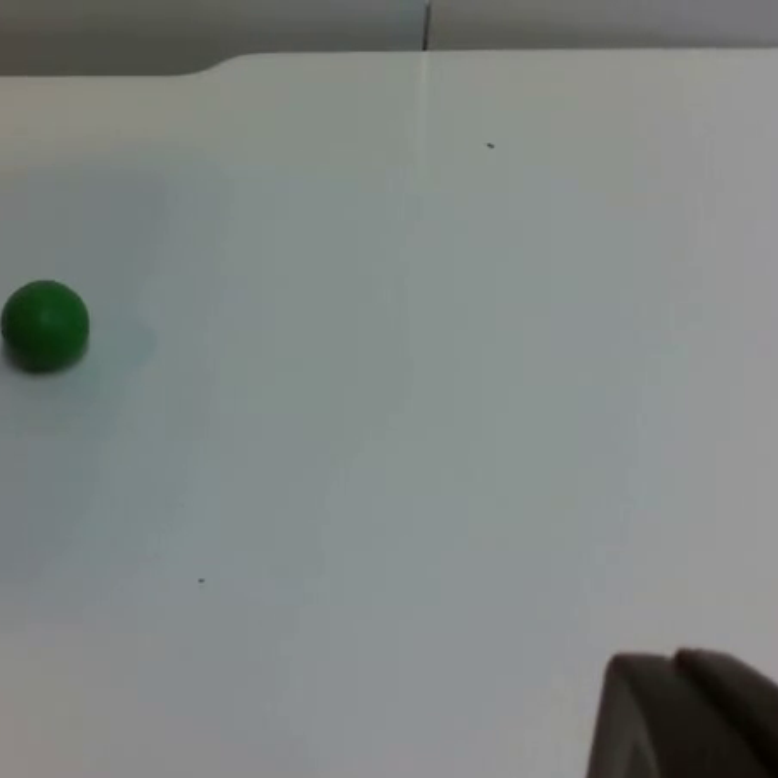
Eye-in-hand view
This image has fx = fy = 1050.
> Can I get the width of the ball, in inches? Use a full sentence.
For the ball, the width is 1.7 inches.
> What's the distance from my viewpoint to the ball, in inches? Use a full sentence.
From where the picture was taken, the ball is about 20.5 inches away.
